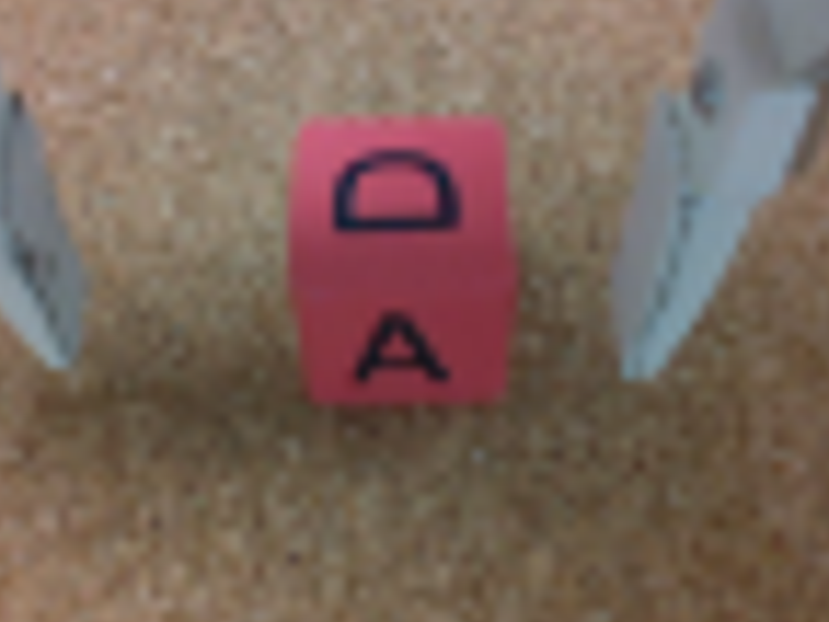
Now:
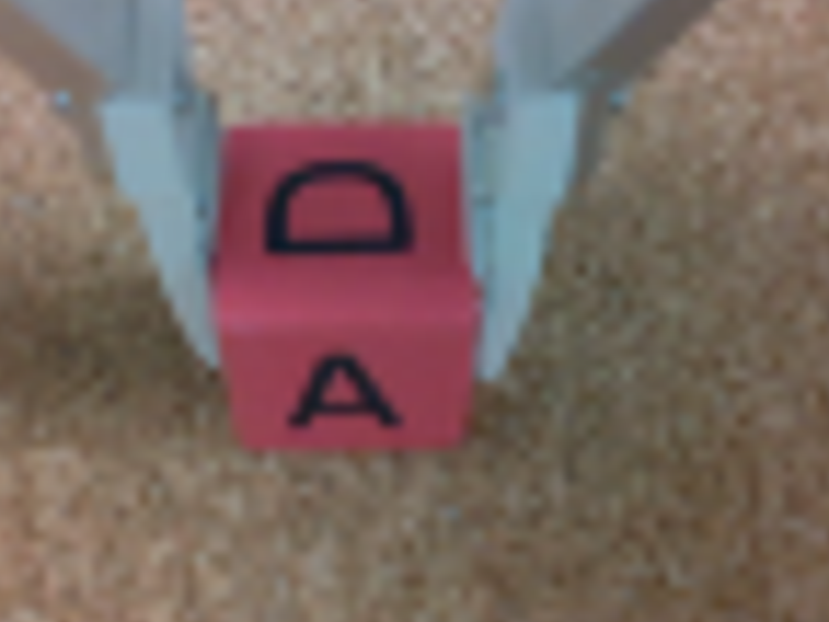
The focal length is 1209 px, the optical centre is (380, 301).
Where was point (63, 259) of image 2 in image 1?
[137, 243]
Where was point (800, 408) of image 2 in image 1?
[786, 359]
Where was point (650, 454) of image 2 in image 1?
[655, 400]
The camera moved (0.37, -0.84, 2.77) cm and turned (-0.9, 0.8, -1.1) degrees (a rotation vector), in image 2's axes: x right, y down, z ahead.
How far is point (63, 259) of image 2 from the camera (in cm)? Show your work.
Same point in image 1: (137, 243)
Lens distortion: small
Without the rotation = (137, 243) rotated by (0.9, -0.8, 1.1) degrees = (121, 219)
Shift in x = 121 - 63 = 58 px
Pixels from centre = 121 - 380 = -259 px
Depth = (focal length * move right - pixels from centre * move ahead) / shift = (1209 * 0.37 - (-259) * 2.77) / 58 = (447.33 - (-717.43)) / 58 = 1164.76 / 58 = 20.1 cm
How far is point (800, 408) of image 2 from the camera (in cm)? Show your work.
Same point in image 1: (786, 359)
Lens distortion: small
Without the rotation = (786, 359) rotated by (0.9, -0.8, 1.1) degrees = (766, 347)
Shift in y = 347 - 408 = -61 px
Pixels from centre = 347 - 301 = 46 px
Depth = (focal length * move down - pixels from centre * move ahead) / shift = (1209 * (-0.84) - 46 * 2.77) / (-61) = (-1015.56 - 127.42) / (-61) = -1142.98 / (-61) = 18.7 cm
